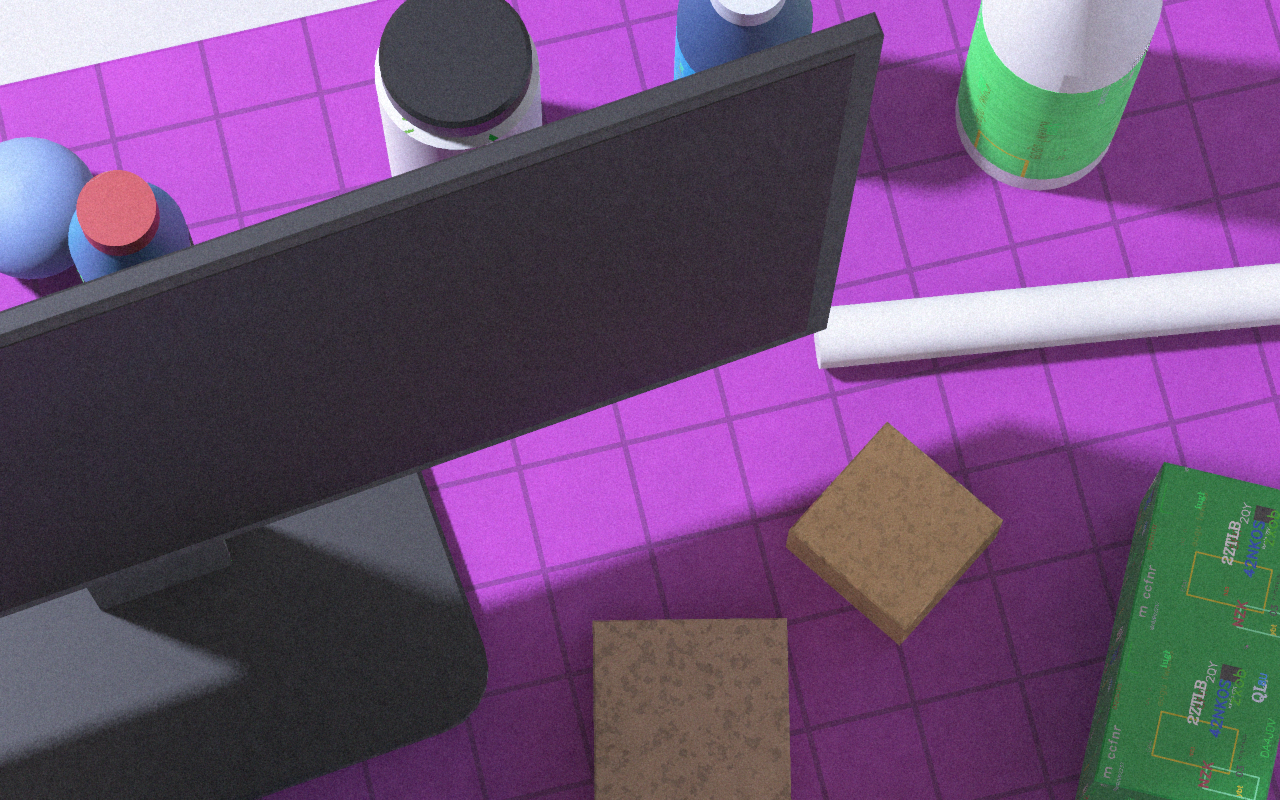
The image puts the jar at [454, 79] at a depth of 1.5 metres.
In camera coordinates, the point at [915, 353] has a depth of 1.6 metres.
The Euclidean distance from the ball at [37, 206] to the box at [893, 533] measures 0.4 metres.
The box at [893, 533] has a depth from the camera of 1.6 metres.
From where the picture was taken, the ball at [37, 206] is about 1.6 metres away.
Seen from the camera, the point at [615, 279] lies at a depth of 1.4 metres.
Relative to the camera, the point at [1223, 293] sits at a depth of 1.6 metres.
